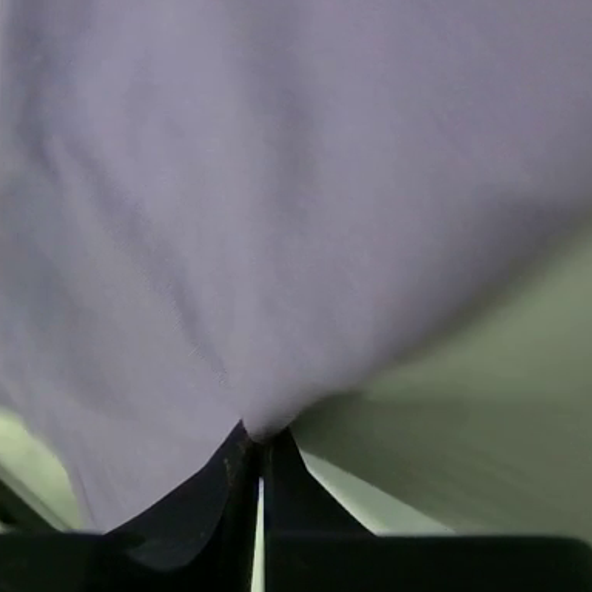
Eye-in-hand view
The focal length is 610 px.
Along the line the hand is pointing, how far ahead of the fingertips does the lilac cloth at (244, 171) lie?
Approximately 0.5 inches.
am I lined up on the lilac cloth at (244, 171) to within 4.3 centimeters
No.
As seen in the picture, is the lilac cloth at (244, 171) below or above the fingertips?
Above.
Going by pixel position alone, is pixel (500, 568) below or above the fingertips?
Below.
